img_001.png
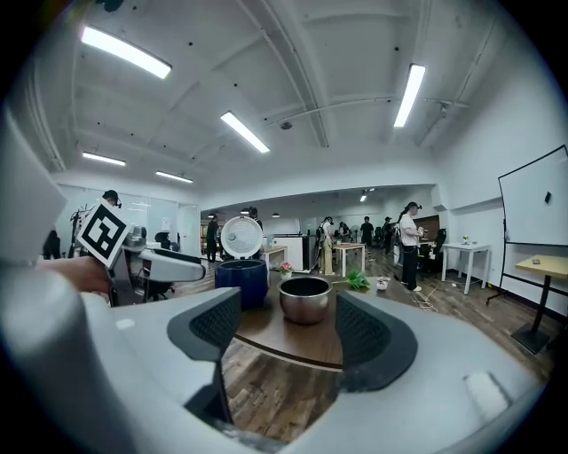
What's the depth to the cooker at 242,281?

The camera is 0.57 m from the cooker at 242,281.

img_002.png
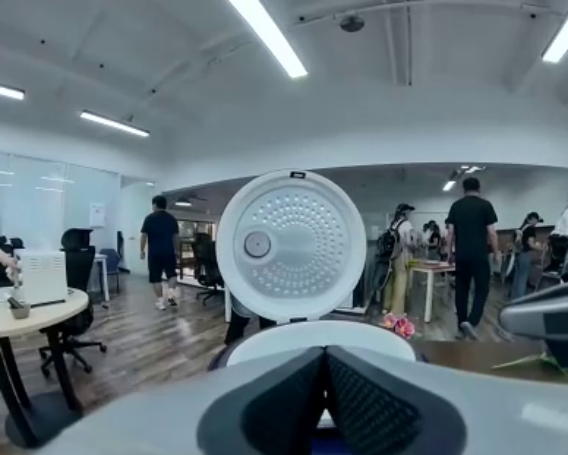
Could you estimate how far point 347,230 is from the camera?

I'd estimate 0.40 m.

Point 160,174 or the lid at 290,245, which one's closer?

Pretty sure it's the lid at 290,245.

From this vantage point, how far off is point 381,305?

The camera is 3.03 m from point 381,305.

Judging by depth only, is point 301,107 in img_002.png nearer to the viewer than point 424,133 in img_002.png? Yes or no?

no

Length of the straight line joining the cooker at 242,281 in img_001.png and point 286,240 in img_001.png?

It comes to 2.96 m.

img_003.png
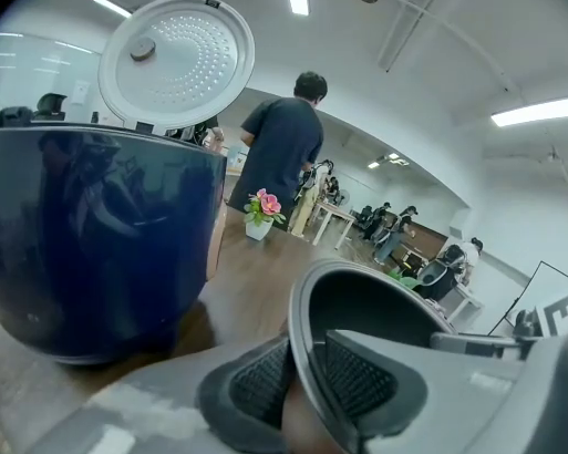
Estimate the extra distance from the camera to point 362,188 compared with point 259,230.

It's 4.83 m deeper.

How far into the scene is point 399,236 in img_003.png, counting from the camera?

Close to 3.35 m.

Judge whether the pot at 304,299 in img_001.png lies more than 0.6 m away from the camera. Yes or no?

no

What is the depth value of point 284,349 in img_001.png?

About 0.33 m from the camera.

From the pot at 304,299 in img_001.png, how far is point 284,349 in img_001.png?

Around 0.18 m, point to point.

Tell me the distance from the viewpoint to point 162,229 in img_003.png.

Around 0.10 m.

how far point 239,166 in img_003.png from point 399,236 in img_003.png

I get 3.63 m.

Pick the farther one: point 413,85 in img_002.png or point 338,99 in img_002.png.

I'd go with point 338,99 in img_002.png.

